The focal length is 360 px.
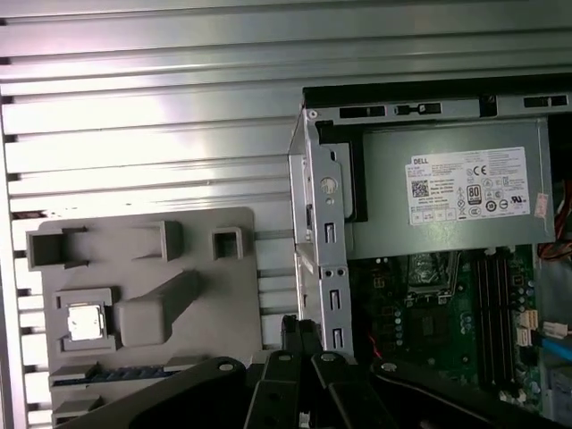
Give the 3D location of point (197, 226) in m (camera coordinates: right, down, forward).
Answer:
(-0.089, 0.005, 0.363)

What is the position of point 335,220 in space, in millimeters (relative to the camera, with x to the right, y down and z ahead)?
(29, -1, 201)

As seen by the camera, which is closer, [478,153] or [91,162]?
[478,153]

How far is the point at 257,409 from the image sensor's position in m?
0.083

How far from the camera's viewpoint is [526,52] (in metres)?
0.377

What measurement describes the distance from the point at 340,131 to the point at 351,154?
15 millimetres

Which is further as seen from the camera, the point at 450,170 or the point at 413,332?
the point at 413,332

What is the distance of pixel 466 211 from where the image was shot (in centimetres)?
21.9

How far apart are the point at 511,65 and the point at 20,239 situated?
55.1cm

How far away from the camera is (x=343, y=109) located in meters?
0.206

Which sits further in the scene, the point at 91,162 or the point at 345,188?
the point at 91,162

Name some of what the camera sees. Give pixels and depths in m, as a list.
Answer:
- grey tray (135, 242): 0.359 m
- cpu (86, 323): 0.345 m
- socket (435, 273): 0.362 m
- green motherboard (429, 316): 0.362 m

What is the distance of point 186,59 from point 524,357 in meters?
0.470

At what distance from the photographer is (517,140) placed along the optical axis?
0.722 ft

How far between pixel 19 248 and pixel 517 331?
20.67 inches

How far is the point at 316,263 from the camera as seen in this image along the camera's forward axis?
20.2cm

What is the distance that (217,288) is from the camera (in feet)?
1.193

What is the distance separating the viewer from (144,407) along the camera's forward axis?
0.085 metres
